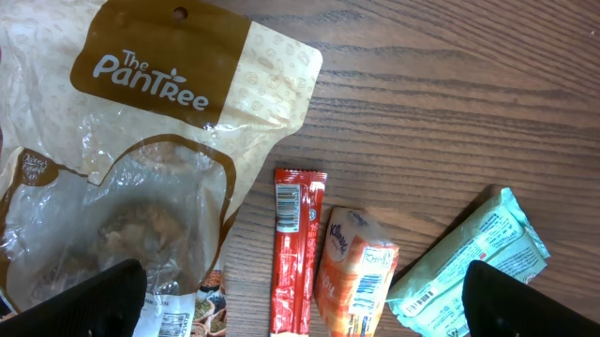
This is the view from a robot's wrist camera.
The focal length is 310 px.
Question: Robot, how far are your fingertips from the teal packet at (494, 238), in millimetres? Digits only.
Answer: 194

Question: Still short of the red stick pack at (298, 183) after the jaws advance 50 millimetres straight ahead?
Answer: yep

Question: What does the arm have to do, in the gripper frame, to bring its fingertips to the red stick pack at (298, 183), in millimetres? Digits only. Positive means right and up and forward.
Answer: -1, -22, 101

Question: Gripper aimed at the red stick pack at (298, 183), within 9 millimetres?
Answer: nope

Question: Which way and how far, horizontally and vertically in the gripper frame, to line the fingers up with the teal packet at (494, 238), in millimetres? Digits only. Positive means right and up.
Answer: 144, -72

